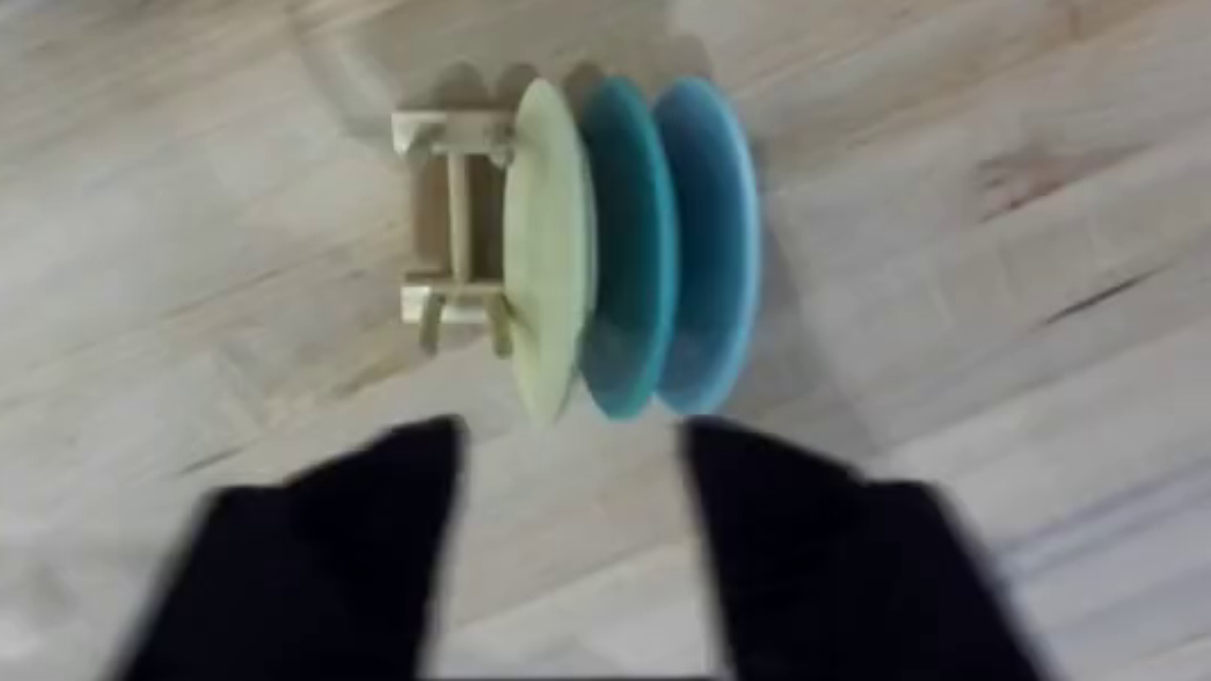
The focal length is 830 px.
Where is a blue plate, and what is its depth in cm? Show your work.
Pixel: (629, 331)
Edge pixels: (629, 80), (629, 417)
Apparent size = 417 - 80 = 337 px
True size ≈ 10.4 cm
Distance = focal length · true size / apparent size = 830 · 10.4 / 337 = 25.6 cm
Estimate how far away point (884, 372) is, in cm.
38.3
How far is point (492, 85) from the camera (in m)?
0.320
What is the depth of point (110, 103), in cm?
31.2
